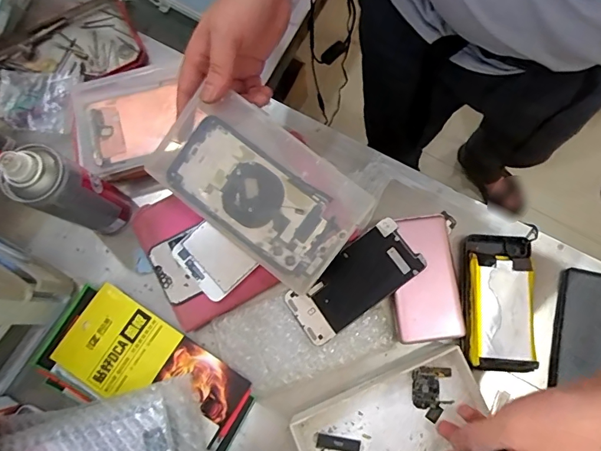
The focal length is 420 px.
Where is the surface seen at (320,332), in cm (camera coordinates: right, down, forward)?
(2.1, 10.9, 43.3)

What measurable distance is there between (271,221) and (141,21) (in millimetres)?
359

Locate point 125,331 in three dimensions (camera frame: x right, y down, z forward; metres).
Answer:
(-0.177, 0.108, 0.450)

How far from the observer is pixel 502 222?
116.3 cm

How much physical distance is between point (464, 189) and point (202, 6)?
94.3 cm

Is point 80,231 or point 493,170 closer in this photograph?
point 80,231

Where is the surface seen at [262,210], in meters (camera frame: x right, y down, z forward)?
(-0.033, -0.013, 0.380)

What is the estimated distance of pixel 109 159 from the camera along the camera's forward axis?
1.518ft

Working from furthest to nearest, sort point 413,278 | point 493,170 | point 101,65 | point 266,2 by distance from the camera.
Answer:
point 493,170 > point 101,65 > point 413,278 > point 266,2

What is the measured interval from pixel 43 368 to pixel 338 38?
76.5 centimetres

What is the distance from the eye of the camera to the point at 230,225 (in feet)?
1.28

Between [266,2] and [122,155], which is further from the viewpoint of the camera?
[122,155]

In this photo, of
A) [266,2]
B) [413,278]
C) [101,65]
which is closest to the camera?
[266,2]

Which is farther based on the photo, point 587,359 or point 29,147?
point 587,359

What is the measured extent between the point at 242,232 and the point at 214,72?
0.454ft

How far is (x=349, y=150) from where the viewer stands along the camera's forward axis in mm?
482

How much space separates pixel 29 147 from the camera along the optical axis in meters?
0.37

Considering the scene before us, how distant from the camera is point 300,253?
37.6 cm

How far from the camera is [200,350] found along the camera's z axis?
44.2 cm

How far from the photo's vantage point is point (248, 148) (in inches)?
14.97

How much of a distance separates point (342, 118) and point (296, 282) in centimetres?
91.7

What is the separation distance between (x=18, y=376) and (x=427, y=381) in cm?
41.6

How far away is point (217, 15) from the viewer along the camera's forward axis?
35.1 centimetres
